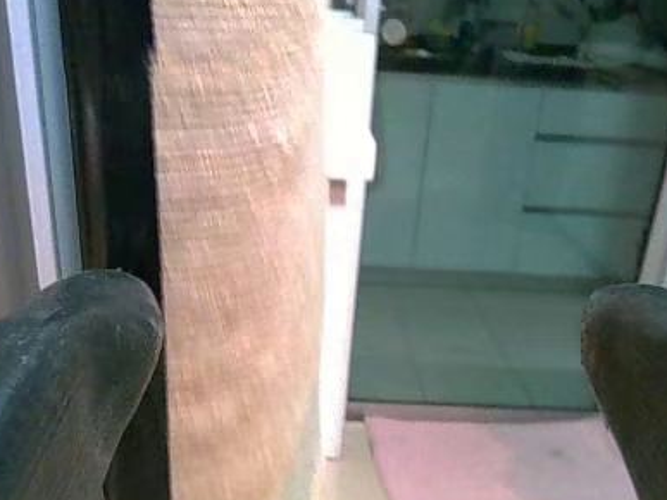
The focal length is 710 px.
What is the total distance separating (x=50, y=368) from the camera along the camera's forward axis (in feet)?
0.226

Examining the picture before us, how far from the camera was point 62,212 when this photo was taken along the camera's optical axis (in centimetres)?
12.8

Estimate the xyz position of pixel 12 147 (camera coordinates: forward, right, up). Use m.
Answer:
(0.120, -0.055, 0.018)

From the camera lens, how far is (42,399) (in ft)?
0.216

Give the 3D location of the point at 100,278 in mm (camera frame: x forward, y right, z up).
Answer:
(94, -31, -4)

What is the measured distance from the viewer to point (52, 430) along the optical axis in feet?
0.219

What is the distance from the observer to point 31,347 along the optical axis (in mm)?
71

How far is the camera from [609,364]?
96mm

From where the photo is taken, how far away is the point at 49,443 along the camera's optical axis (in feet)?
0.217

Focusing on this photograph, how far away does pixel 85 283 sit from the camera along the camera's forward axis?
0.297 ft

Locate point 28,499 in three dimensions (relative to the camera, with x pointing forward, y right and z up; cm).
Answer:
(6.4, -2.8, -2.3)

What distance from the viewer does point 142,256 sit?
0.122m
